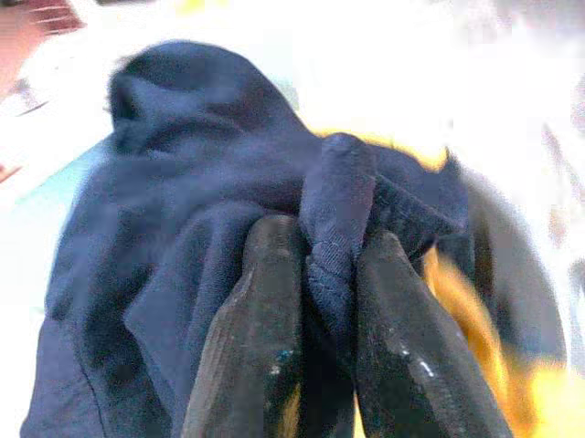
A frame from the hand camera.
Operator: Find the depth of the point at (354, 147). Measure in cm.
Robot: 9.4 cm.
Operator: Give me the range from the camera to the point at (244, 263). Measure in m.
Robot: 0.078 m.
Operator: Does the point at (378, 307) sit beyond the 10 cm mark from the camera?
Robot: No.
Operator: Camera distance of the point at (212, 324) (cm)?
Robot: 6.5 cm.
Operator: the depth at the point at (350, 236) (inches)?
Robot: 3.0 in.
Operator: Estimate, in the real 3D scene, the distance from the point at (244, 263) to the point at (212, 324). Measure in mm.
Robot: 16 mm.
